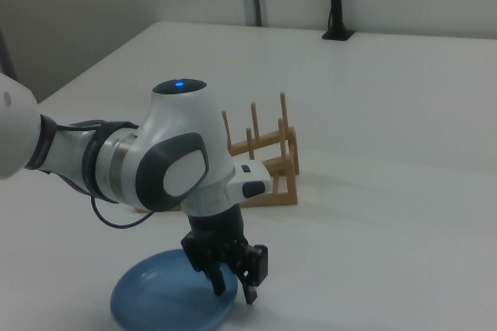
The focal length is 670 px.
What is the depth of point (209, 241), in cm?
92.7
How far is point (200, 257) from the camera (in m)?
1.03
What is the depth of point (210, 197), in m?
0.88
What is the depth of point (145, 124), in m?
0.81
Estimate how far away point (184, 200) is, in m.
0.90
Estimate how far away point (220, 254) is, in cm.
95.7
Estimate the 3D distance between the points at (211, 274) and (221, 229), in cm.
12.4
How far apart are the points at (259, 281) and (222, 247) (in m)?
0.07
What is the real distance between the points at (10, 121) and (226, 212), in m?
0.37
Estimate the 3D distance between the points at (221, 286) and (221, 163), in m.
0.24
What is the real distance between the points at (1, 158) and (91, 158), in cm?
20.8
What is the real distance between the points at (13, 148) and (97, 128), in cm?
23.1
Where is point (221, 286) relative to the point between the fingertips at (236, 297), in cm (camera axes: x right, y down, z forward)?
-2.2, -1.4, 1.4
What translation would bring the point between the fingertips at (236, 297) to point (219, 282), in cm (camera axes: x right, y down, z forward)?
-2.6, -2.1, 0.8
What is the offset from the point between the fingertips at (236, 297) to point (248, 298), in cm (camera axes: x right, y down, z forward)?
1.8, -0.4, -3.2
